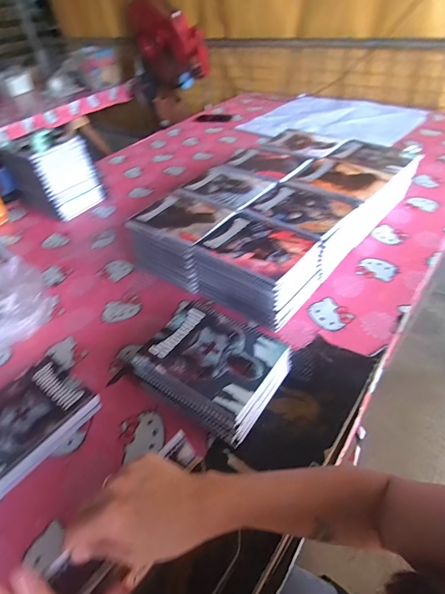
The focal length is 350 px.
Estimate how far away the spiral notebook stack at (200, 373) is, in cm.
57.2
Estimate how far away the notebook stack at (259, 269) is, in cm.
72.1
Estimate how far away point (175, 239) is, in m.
0.754
